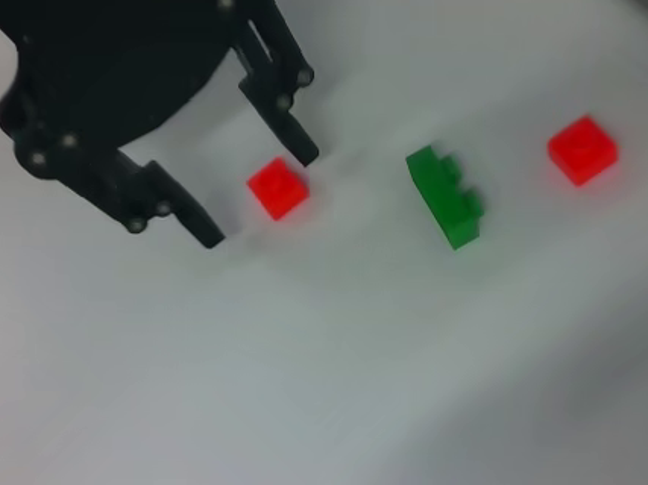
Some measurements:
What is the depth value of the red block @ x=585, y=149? 29.3 centimeters.
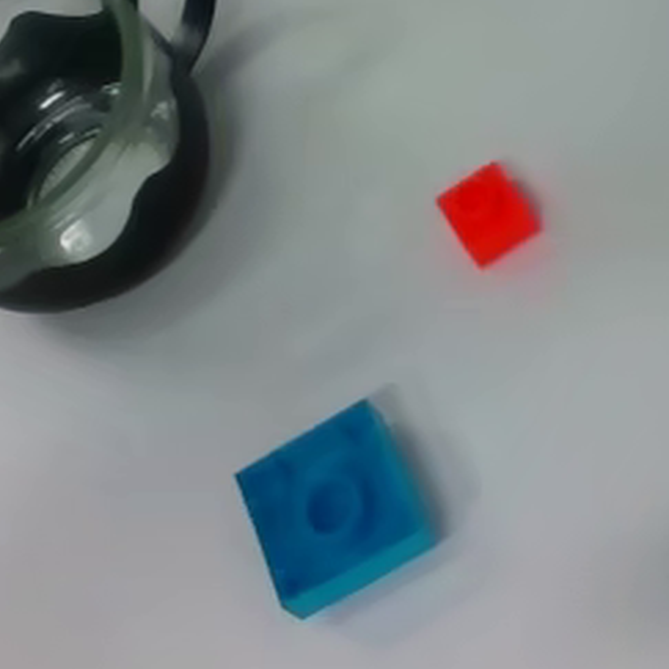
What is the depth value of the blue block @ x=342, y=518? 32.5 centimeters.
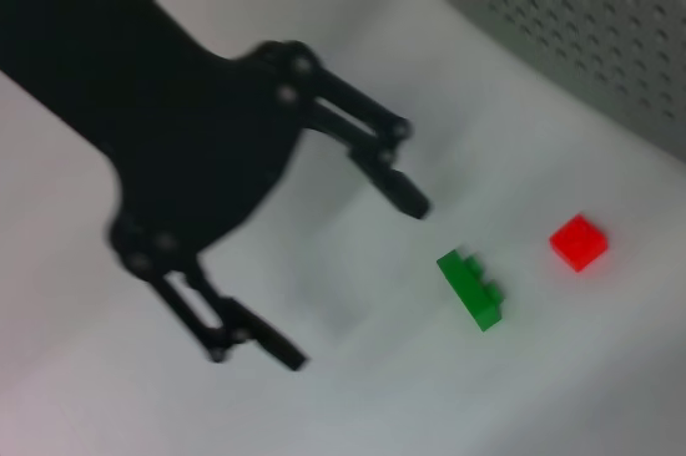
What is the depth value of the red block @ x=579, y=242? 29.4 centimeters.
